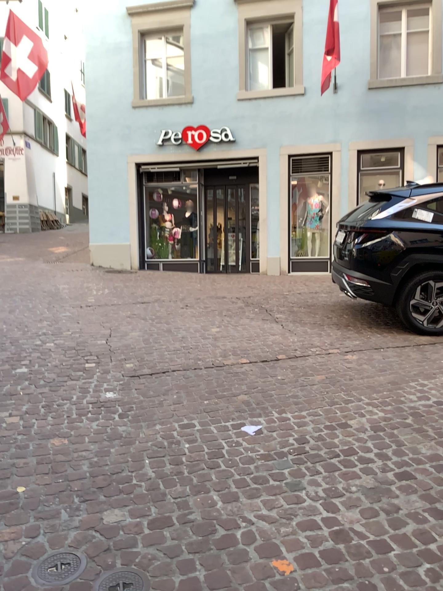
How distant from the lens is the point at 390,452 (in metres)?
2.80

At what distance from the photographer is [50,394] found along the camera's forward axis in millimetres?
3658

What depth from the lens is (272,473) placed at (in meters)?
2.60

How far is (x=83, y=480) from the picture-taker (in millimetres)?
2521

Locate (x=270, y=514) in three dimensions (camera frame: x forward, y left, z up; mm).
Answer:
(2254, -219, -1016)

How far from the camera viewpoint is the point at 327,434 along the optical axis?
3027mm

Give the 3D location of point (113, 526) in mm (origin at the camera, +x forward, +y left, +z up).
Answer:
(2166, 483, -1027)

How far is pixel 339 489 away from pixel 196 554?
833 millimetres

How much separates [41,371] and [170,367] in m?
1.08

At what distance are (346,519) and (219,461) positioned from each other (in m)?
0.76

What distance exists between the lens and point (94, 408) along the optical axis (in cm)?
342

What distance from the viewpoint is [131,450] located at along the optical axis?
2.84 meters

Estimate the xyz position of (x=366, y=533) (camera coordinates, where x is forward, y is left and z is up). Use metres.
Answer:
(2.12, -0.63, -1.04)

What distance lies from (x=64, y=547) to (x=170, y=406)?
149 cm

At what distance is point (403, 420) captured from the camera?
3191 mm

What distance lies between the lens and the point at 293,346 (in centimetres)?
488
